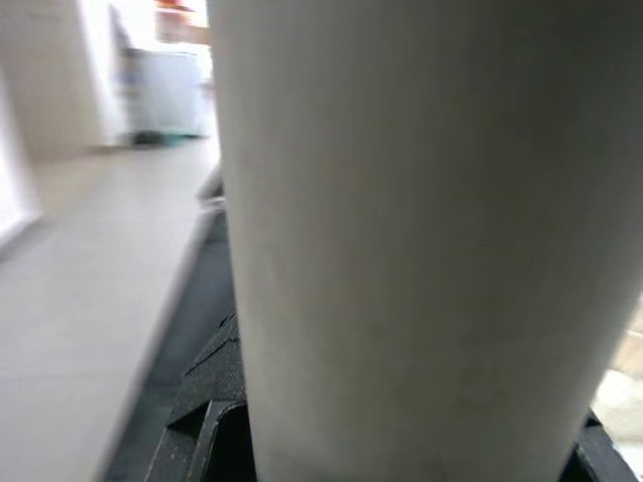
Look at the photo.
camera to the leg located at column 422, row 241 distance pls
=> Approximately 1.8in.
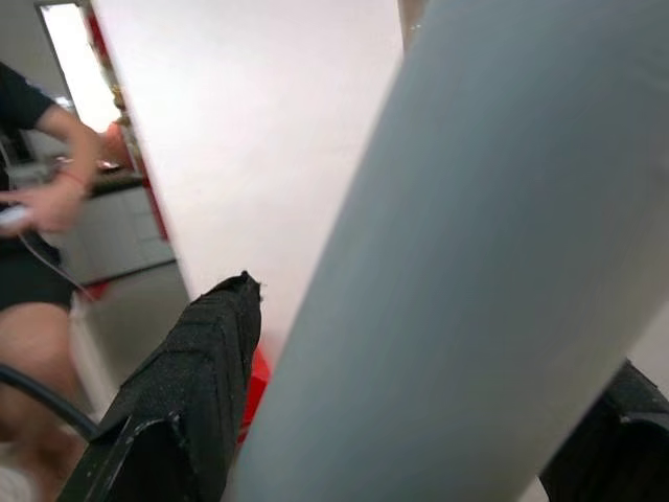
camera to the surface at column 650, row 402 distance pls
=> Approximately 2.4in.
